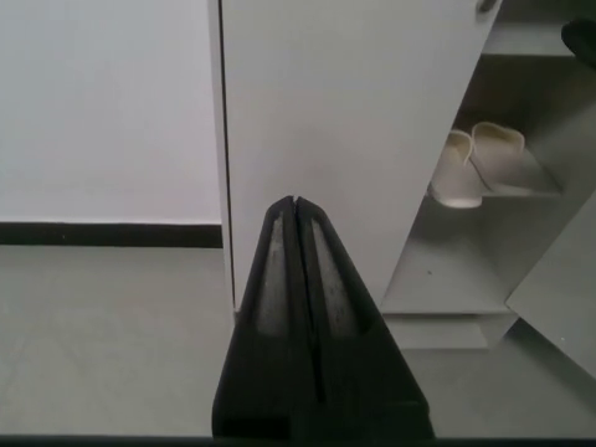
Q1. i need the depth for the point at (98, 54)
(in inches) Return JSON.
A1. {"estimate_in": 24.8}

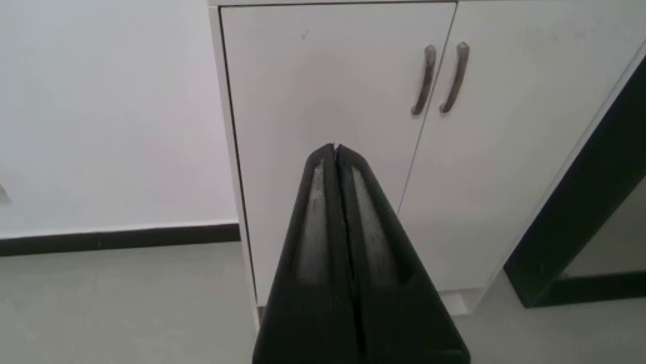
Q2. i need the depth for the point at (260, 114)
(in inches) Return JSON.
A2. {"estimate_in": 19.1}

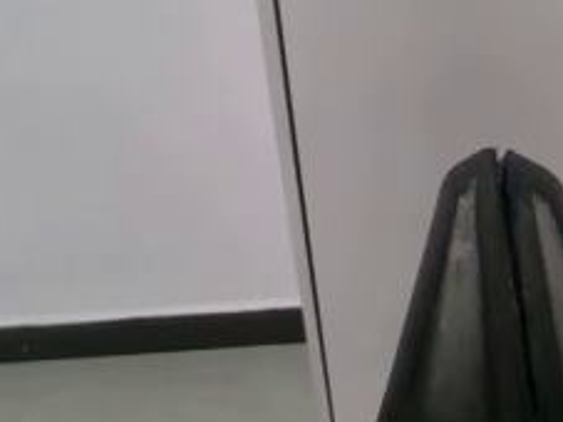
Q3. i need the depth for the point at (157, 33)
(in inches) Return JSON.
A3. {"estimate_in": 31.6}

